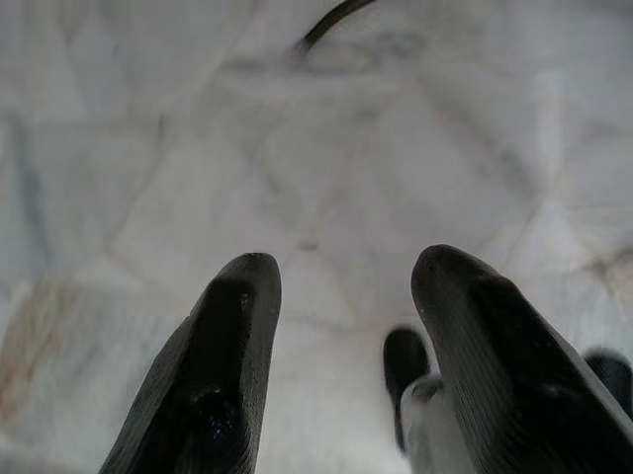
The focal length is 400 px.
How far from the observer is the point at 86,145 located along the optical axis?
32.96 inches

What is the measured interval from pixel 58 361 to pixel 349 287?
1.885 feet

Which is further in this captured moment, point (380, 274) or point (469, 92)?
point (469, 92)

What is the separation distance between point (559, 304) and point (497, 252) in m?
0.121

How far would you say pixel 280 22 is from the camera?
2.711ft

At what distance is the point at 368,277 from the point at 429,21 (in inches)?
21.45

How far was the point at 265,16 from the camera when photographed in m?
0.831

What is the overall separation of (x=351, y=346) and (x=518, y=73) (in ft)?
2.059

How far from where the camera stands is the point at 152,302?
0.764 metres

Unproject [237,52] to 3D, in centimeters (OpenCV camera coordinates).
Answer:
(-16.9, -38.2, 82.6)

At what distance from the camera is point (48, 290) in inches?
31.62

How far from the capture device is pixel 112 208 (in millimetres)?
814

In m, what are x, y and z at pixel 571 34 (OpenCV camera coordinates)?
(0.513, -0.418, 0.816)

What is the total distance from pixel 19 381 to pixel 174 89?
0.648m

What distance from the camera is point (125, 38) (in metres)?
0.859

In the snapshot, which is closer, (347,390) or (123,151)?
(347,390)

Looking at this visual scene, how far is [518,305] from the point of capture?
0.224 feet

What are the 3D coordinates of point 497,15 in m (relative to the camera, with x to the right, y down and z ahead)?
(0.364, -0.458, 0.819)

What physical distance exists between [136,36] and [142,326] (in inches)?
24.06

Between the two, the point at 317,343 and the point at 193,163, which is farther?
the point at 193,163

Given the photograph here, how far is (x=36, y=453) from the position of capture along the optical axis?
74.3 centimetres
